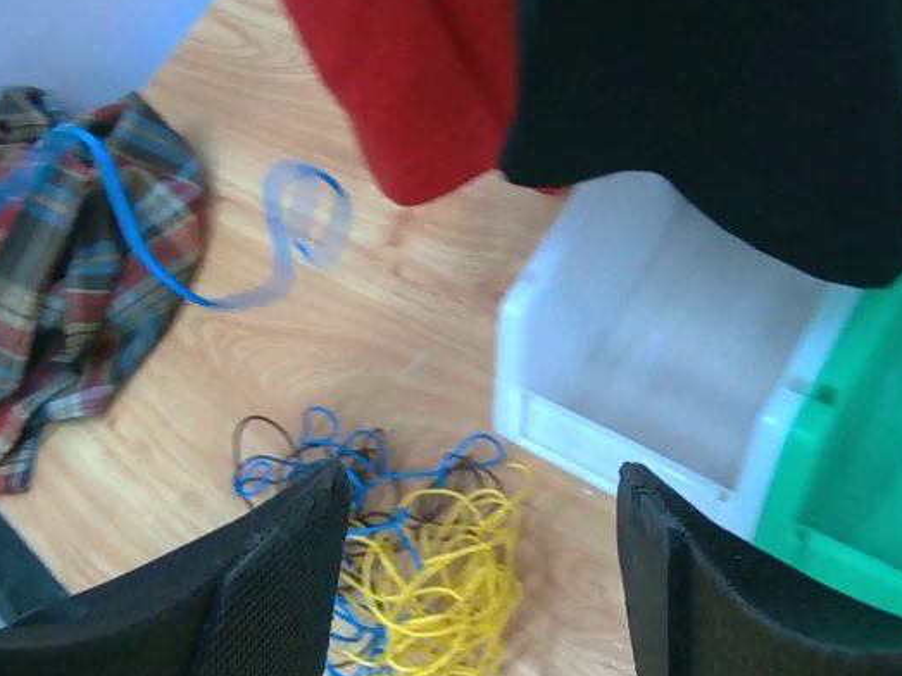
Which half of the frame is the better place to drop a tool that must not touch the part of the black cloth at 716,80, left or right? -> left
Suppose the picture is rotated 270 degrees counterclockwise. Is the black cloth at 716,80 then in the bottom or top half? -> bottom
